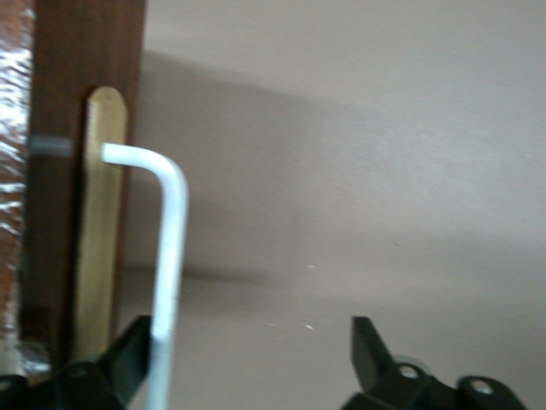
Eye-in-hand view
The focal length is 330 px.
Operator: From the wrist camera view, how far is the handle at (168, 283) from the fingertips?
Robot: About 59 mm.
